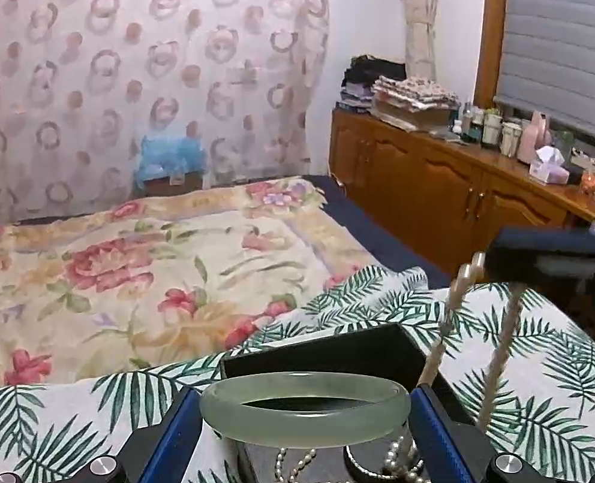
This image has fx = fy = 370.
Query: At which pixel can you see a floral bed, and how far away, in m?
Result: (140, 273), 0.90 meters
